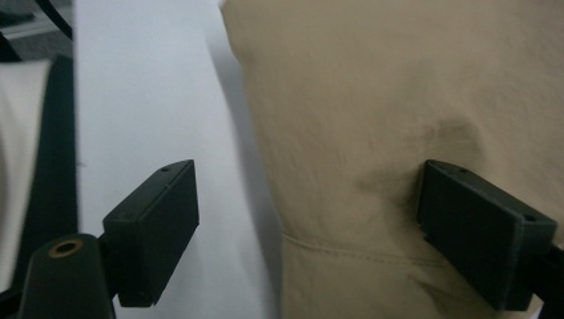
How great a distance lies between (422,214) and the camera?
0.311 ft

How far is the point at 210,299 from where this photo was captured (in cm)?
11.9

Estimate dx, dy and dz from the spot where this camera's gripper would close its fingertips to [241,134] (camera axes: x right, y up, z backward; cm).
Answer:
(-2.9, 1.9, -3.7)

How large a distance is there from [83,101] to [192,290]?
11.5cm

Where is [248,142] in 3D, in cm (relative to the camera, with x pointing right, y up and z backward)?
(-1.7, 0.8, -14.7)

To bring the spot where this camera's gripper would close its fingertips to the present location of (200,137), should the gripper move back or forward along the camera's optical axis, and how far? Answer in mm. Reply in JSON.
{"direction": "forward", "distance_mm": 35}

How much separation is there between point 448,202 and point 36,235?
240 mm

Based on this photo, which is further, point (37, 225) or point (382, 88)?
point (37, 225)

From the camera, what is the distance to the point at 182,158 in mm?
143

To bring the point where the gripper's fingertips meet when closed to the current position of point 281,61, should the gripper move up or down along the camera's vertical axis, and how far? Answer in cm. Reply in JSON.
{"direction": "up", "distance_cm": 3.9}

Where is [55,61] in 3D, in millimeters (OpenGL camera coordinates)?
(-218, 94, -276)

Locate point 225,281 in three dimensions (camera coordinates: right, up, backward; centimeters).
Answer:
(-2.4, -5.2, -12.2)

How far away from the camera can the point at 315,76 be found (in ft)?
0.31

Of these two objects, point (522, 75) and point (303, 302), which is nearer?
point (303, 302)

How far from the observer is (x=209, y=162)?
0.14 meters

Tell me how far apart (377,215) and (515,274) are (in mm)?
38

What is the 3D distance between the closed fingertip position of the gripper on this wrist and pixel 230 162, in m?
0.05

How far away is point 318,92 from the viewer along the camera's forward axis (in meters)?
0.09

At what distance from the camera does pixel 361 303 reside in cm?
8.4

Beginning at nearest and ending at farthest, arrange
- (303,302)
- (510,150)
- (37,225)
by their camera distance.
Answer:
1. (303,302)
2. (510,150)
3. (37,225)

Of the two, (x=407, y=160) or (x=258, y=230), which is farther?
(x=258, y=230)

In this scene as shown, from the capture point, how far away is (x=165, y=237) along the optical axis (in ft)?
0.25

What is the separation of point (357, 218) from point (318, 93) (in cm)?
4.1

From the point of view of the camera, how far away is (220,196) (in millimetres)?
136

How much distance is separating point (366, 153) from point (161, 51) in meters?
0.14

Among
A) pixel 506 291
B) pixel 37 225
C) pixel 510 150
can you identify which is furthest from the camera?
pixel 37 225
